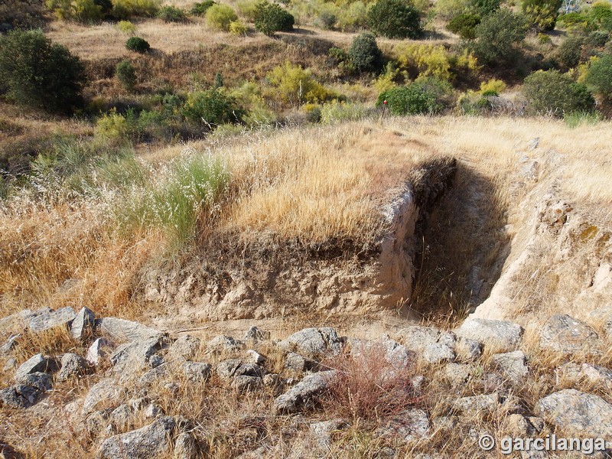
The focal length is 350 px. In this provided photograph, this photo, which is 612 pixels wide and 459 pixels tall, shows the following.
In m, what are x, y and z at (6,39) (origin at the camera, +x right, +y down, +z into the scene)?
(-15.02, -9.54, 17.36)

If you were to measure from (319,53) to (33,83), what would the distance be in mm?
16698

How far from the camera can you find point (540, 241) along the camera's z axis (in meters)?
4.36

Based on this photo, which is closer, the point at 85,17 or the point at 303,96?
the point at 303,96

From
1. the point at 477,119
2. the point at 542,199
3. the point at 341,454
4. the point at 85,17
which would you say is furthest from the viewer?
the point at 85,17

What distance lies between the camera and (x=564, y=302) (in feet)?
12.1

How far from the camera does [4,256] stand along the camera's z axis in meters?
4.12

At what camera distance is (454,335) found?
3.13 m

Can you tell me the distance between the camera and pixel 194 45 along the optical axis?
22797mm

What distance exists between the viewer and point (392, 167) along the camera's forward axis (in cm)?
513

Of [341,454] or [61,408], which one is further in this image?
[61,408]

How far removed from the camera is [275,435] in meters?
2.18

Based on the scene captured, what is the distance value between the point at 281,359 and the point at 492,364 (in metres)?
1.67

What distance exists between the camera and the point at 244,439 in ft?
7.08

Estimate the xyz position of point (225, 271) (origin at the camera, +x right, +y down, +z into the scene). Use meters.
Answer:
(-0.90, 0.46, 3.86)

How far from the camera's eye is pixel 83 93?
1912cm

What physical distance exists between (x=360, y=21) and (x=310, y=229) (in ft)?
99.8

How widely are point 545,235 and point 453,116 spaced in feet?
25.5

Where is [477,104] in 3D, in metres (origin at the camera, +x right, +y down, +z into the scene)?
(8.52, -6.21, 17.17)

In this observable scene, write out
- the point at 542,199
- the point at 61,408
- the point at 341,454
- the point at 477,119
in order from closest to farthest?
1. the point at 341,454
2. the point at 61,408
3. the point at 542,199
4. the point at 477,119

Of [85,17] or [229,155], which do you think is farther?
[85,17]

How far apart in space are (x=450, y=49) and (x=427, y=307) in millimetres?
26554

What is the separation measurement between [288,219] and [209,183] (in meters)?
1.20
